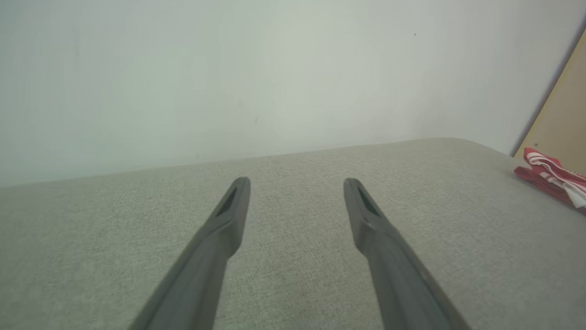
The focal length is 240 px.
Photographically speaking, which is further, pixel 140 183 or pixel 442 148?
pixel 442 148

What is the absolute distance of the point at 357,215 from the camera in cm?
8.2

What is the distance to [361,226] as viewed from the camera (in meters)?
0.079

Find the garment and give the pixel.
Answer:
[557,179]

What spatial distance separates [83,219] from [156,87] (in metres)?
0.276

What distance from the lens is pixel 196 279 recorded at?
2.40 inches

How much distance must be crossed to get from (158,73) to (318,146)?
1.220ft

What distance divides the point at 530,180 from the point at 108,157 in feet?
2.246

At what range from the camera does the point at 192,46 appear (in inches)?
15.27

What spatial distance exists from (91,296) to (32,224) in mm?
109

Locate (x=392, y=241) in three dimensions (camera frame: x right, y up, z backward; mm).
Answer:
(30, -23, -70)

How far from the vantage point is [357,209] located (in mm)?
84

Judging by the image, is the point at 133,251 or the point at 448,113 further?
the point at 448,113

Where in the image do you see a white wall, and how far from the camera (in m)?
[268,66], 0.459 m

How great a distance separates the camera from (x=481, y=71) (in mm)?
707

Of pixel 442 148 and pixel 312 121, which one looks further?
pixel 312 121

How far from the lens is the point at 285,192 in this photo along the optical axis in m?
0.252

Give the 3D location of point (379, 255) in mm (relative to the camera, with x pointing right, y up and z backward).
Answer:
(27, -28, -69)

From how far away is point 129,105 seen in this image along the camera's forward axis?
14.99 inches
